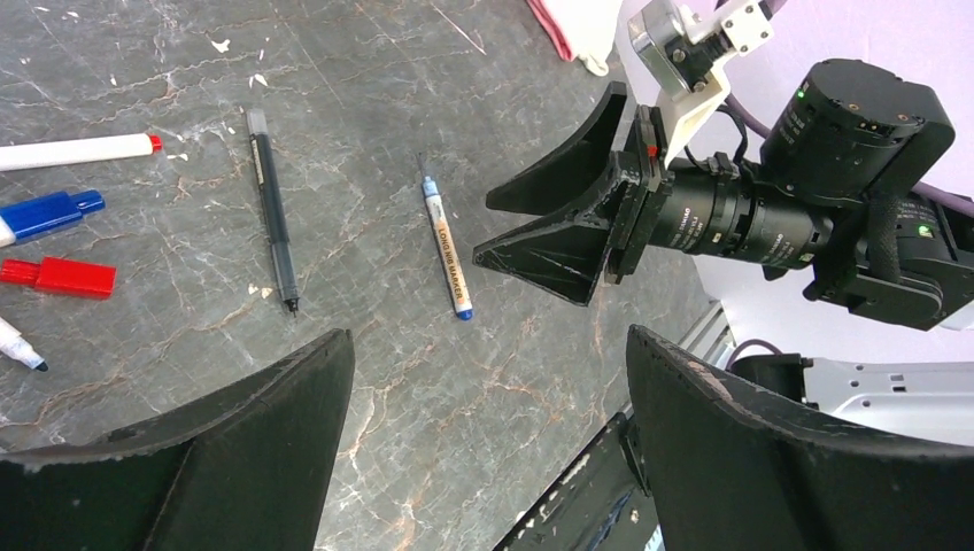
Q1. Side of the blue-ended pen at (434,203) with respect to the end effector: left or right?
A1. left

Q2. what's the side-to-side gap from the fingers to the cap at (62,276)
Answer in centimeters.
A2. left: 16.8

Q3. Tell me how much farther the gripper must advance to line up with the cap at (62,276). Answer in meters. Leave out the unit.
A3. 0.044

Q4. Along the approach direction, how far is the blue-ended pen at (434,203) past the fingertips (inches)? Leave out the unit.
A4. 7.7

